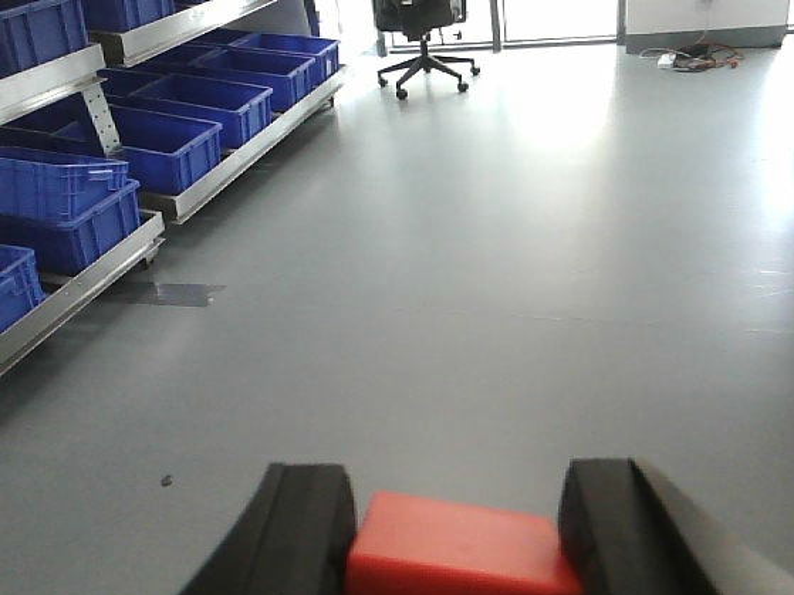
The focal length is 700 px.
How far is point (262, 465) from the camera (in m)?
1.612
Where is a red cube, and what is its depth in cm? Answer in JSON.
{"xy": [462, 588], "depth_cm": 9.8}
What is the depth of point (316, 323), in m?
2.107
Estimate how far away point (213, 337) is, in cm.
210.7
